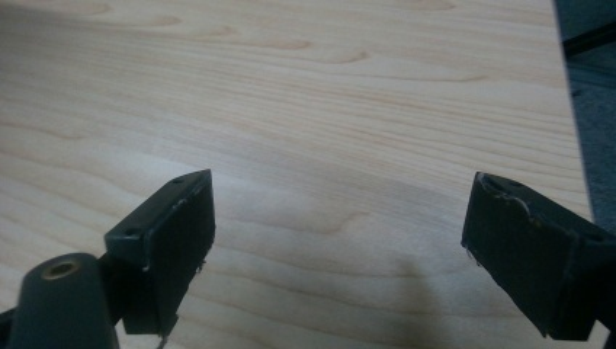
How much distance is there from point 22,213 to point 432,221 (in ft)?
0.553

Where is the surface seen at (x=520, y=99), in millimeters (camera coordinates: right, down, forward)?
(110, -38, 161)

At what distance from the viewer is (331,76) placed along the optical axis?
170 millimetres

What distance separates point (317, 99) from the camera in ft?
0.531

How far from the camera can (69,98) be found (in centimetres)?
16.3

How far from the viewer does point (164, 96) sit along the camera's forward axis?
16.3cm

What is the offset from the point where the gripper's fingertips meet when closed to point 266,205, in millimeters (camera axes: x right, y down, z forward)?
(-26, 7, 19)

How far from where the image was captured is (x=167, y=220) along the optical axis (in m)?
0.070

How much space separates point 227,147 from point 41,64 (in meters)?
0.125

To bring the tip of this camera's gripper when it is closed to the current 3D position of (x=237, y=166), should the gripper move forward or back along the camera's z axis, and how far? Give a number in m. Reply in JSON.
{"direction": "forward", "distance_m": 0.029}

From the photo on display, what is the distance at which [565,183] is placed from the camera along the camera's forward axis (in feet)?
0.448

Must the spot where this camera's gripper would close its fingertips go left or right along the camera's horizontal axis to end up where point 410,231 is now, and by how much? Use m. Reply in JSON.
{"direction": "right", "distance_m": 0.032}

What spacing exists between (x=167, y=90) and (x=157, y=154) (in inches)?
1.60

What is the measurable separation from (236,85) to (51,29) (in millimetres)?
127

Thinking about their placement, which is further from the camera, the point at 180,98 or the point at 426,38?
the point at 426,38

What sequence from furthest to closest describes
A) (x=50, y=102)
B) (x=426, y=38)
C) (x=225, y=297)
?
(x=426, y=38), (x=50, y=102), (x=225, y=297)

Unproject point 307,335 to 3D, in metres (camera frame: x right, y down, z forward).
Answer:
(0.000, 0.055, 0.107)

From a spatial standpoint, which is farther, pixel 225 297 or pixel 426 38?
pixel 426 38

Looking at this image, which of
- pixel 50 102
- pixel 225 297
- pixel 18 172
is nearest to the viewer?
pixel 225 297

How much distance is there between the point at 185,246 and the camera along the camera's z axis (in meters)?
0.078

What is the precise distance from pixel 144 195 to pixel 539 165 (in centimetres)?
17.5

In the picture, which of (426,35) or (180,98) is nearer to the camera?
(180,98)

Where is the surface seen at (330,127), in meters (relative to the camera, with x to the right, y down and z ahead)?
(0.011, -0.023, 0.153)

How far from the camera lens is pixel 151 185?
0.137 m

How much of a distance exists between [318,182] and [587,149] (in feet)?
3.406

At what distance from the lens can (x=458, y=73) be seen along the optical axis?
0.562ft

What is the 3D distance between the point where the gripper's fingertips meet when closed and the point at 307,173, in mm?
29
